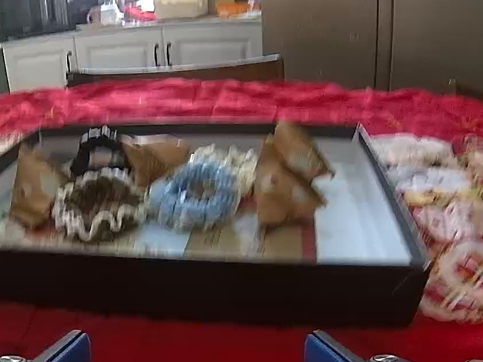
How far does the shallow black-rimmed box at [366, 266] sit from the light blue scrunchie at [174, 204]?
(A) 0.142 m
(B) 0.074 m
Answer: (A)
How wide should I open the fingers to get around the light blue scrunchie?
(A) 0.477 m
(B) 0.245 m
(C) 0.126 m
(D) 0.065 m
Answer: (D)
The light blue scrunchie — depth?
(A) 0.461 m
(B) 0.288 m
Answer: (B)
